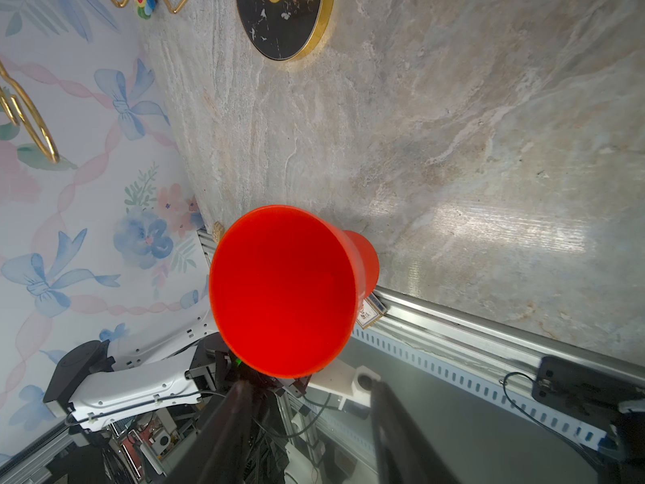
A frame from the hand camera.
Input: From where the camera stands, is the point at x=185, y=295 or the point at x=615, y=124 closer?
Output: the point at x=615, y=124
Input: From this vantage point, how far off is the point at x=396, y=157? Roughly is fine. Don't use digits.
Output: three hundred fifty-one millimetres
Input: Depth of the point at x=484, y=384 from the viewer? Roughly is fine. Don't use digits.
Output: four hundred twelve millimetres
